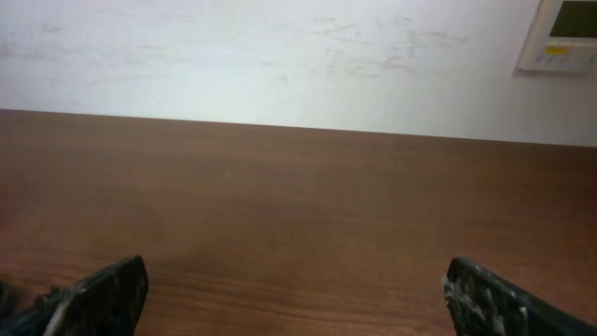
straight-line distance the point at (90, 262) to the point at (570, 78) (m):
0.768
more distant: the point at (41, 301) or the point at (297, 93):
point at (297, 93)
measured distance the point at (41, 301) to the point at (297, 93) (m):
0.476
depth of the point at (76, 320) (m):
0.066
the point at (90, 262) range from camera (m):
0.310
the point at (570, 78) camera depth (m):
0.525
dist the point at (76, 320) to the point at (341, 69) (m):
0.556
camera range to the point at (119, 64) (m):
0.599
